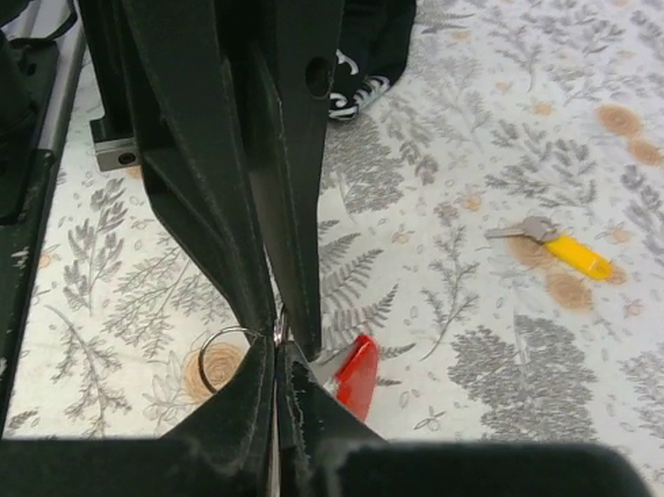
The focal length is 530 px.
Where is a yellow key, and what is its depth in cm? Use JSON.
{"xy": [565, 247], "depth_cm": 36.6}
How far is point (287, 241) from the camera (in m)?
0.15
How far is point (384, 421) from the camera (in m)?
0.29
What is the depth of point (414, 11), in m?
0.50
